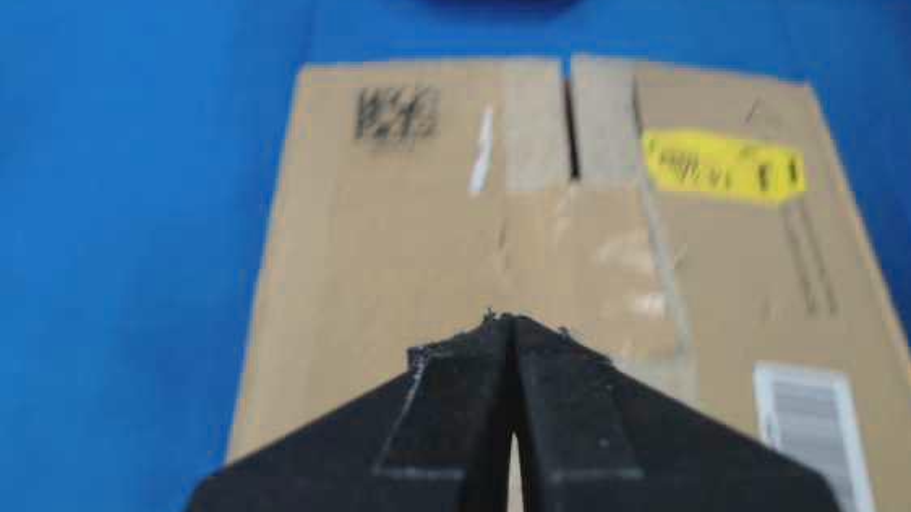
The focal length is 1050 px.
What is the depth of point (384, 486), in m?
0.095
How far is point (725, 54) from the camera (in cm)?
64.4
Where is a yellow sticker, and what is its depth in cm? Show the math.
Position in the image: (686, 161)
Edge pixels: (645, 155), (804, 177)
Span in the image = sqrt((804 - 645)**2 + (177 - 155)**2) = 161 px
Physical span ~ 6.0 cm
Distance = focal length * physical span / span in the image = 1050 * 6.0 / 161 = 39.1 cm
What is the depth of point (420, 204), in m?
0.362
